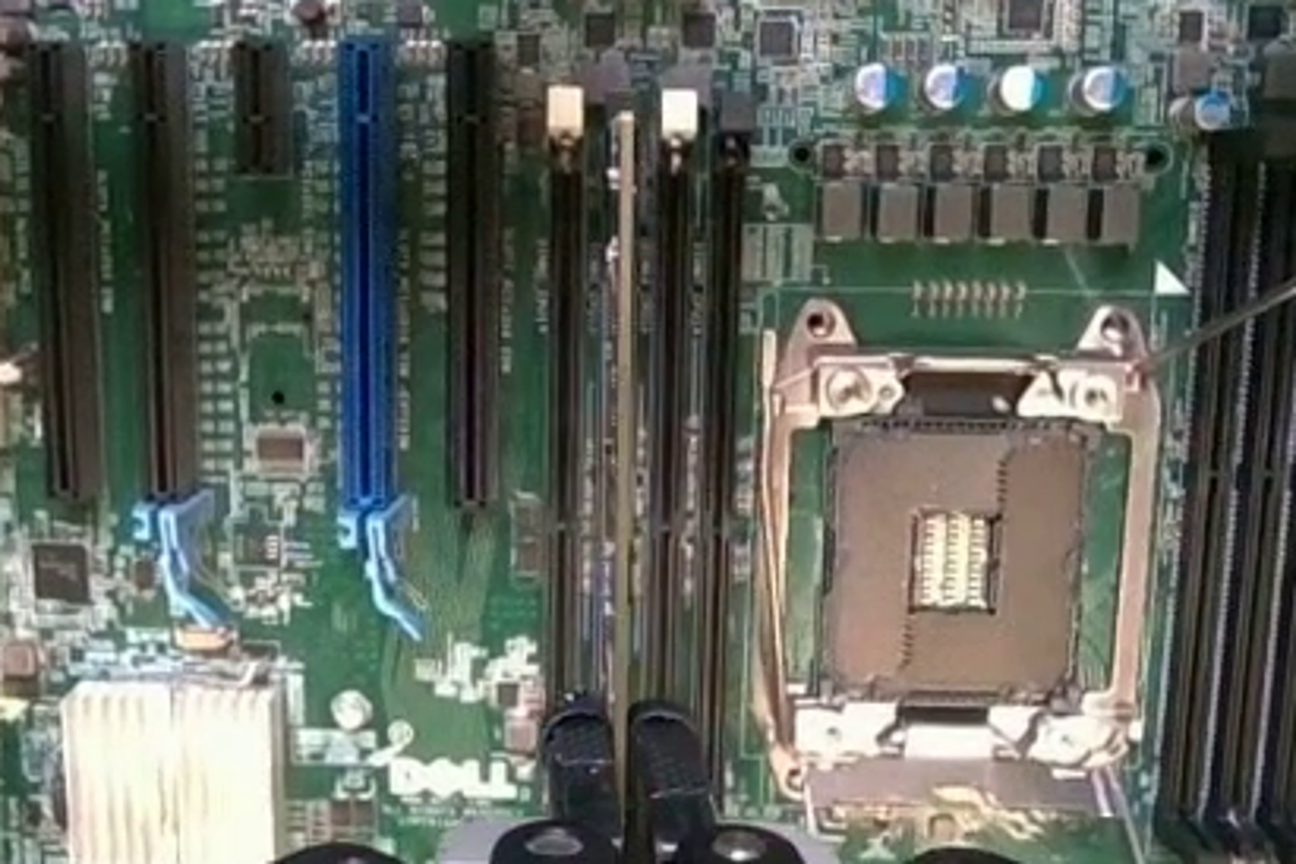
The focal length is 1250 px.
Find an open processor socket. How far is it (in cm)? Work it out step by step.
Location: (960, 556)
Opposite edges: (951, 767), (960, 354)
Size in the image = sqrt((960 - 951)^2 + (767 - 354)^2) = 413 px
Physical size ≈ 8.2 cm
Depth = focal length * physical size / size in the image = 1250 * 8.2 / 413 = 24.8 cm
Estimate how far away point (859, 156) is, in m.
0.237
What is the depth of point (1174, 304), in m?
0.237
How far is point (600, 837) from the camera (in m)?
0.112
